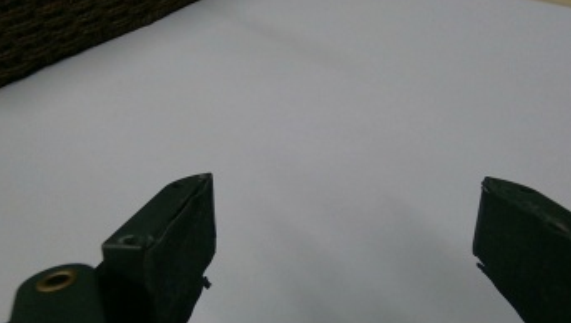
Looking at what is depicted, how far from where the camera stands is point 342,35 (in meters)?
0.328

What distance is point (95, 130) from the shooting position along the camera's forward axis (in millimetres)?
284

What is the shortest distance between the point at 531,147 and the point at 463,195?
5.9 cm

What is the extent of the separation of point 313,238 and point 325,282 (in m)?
0.025

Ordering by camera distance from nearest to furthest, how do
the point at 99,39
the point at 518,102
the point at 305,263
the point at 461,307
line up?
the point at 461,307 < the point at 305,263 < the point at 518,102 < the point at 99,39

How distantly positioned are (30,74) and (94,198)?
7.60 inches

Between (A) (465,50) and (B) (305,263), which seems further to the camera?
(A) (465,50)

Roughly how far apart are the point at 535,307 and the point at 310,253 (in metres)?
0.122

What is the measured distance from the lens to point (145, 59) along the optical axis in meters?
0.347

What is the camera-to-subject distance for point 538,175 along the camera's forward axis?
0.640 feet

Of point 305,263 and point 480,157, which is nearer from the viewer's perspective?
point 305,263

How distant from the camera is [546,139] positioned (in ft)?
0.694

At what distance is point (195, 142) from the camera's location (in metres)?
0.259

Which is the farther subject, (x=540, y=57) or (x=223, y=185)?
(x=540, y=57)

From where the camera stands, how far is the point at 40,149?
280mm

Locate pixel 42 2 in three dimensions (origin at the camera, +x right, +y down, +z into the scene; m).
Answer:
(-0.209, -0.137, 0.327)

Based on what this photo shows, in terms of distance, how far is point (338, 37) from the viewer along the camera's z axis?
0.325 m

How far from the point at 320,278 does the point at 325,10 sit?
283mm

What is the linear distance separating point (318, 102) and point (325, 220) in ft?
0.339

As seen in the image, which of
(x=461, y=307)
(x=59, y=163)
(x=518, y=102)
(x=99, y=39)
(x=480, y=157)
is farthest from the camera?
(x=99, y=39)

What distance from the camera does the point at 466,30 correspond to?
0.304 metres

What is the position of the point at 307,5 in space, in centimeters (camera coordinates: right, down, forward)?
(2.3, -16.2, 37.7)

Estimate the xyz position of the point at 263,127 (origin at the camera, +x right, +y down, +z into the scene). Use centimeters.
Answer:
(-1.5, -2.4, 25.8)
